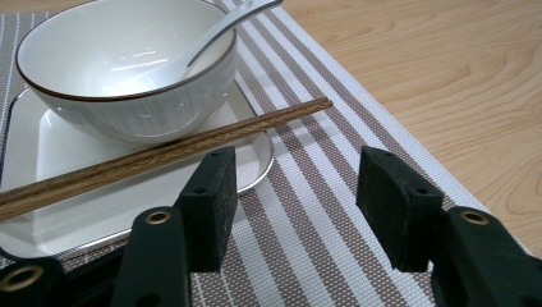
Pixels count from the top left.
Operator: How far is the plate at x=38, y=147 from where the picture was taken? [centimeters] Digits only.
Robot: 18.9
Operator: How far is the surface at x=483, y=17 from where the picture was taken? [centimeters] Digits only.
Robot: 33.9
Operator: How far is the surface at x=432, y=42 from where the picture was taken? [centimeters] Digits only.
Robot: 29.9
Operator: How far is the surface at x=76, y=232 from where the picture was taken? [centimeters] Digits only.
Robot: 15.4
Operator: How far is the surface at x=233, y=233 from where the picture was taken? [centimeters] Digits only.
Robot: 15.9
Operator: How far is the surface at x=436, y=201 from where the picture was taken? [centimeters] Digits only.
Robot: 6.9
